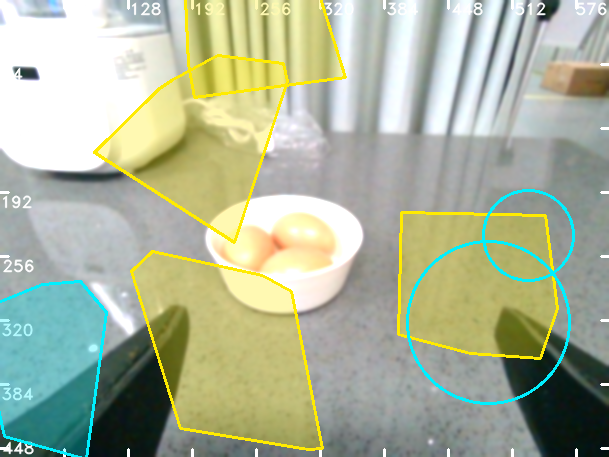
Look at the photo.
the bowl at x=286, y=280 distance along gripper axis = 12.3 cm
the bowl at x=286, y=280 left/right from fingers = 2.0 cm to the left
